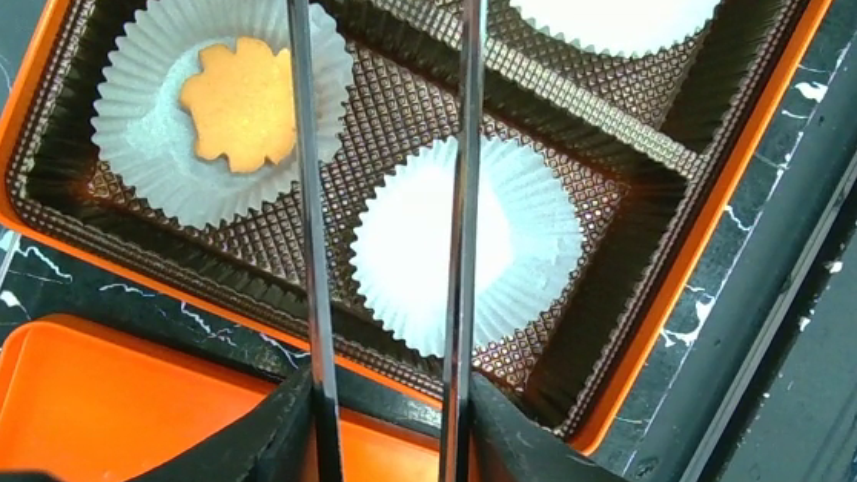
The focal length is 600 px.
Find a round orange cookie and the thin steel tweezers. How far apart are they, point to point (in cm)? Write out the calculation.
Round orange cookie: at (240, 95), depth ~ 19.9 cm
Thin steel tweezers: at (455, 444), depth ~ 12.8 cm
Gap across the image ~ 12.0 cm
Depth gap = 19.9 - 12.8 = 7.1 cm
Straight-line distance = sqrt(gap across the image**2 + depth gap**2) = sqrt(12.0**2 + 7.1**2) = 13.9 cm
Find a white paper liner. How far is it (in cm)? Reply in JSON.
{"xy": [145, 137], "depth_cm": 19.6}
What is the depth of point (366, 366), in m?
0.189
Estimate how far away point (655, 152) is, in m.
0.193
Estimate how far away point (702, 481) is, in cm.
27.5
